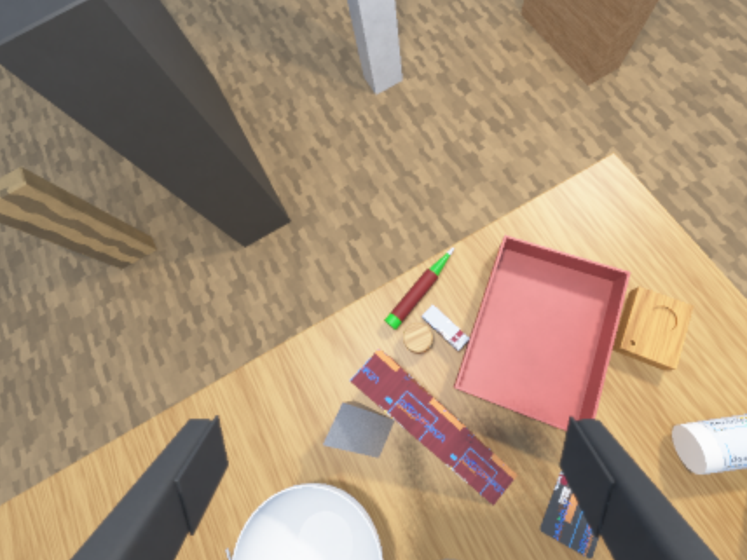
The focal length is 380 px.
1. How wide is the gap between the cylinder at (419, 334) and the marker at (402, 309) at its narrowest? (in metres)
0.009
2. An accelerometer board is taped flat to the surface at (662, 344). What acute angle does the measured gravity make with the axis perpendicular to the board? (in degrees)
0
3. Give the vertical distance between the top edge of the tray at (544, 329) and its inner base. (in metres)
0.034
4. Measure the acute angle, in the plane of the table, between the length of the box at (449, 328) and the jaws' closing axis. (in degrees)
45
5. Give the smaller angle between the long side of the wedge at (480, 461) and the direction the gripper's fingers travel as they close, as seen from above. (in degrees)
43
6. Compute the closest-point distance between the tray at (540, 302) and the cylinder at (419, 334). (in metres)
0.039
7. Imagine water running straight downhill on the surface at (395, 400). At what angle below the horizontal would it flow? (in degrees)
28
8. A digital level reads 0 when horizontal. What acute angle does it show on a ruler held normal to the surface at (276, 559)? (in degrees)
44
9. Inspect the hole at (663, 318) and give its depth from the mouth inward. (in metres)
0.003
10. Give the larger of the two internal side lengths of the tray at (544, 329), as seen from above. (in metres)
0.178
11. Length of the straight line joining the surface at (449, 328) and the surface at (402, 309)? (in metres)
0.059
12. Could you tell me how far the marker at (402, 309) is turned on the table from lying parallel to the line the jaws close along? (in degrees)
50
